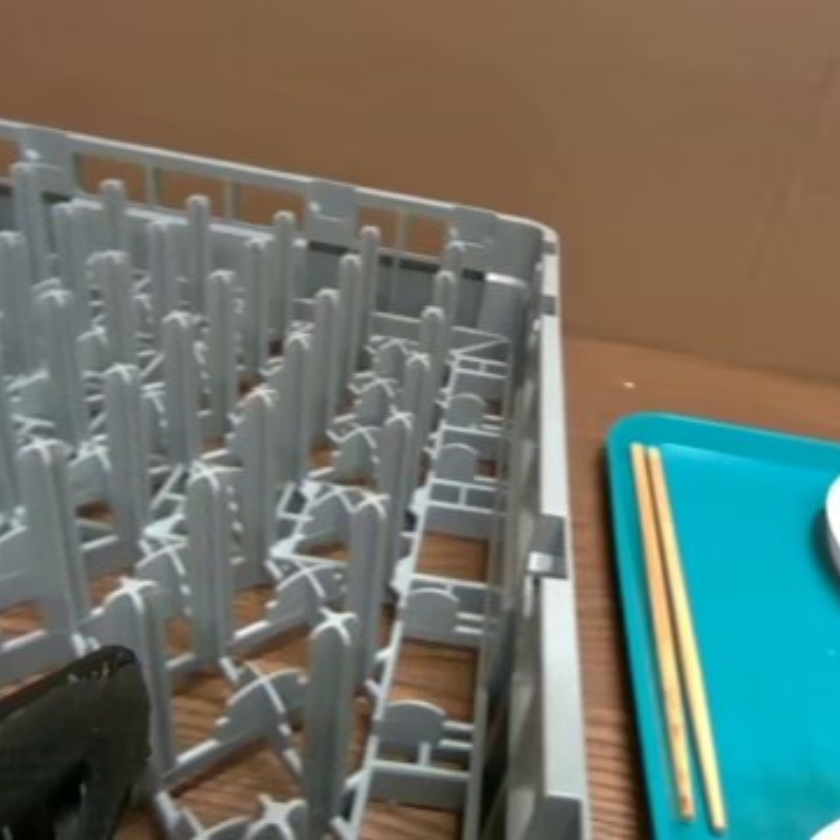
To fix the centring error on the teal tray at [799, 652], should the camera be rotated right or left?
right
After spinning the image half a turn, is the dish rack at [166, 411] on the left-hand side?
no
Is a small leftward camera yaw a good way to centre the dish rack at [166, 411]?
yes
